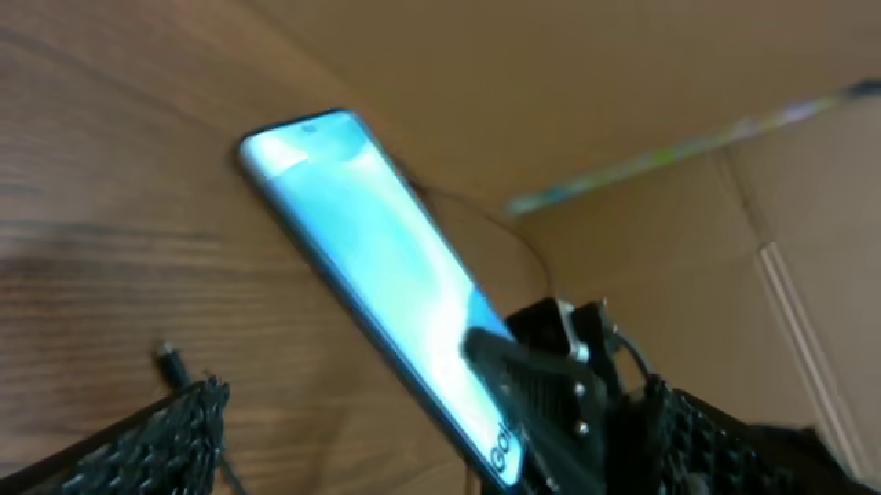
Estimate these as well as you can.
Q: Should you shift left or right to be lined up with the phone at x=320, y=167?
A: left
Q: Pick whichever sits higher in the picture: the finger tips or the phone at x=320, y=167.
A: the phone at x=320, y=167
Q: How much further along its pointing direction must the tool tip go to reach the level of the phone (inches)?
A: 3.5 in
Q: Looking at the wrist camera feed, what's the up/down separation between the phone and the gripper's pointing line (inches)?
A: 1.1 in up
